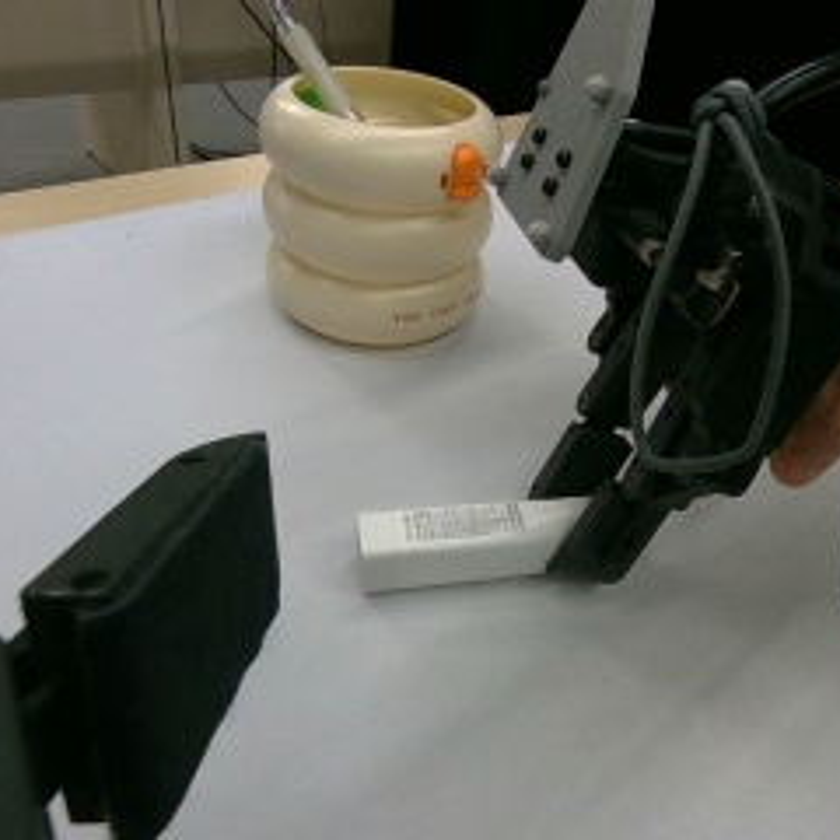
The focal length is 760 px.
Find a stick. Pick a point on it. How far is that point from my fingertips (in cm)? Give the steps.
Where the fingertips would meet: at (572, 463), depth ≈ 11.2 cm
Stick: at (453, 540), depth ≈ 23.7 cm
Forward = object depth − fingertip depth = 23.7 − 11.2 = 12.5 cm
Right of the fingertips ≈ -2.5 cm
Down from the fingertips ≈ 3.2 cm
Straight-line distance = √(forward² + right² + down²) = √(12.5² + (-2.5)² + 3.2²) = 13.1 cm
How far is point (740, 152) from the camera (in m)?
0.170
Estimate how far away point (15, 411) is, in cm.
28.2
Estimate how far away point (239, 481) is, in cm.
8.6
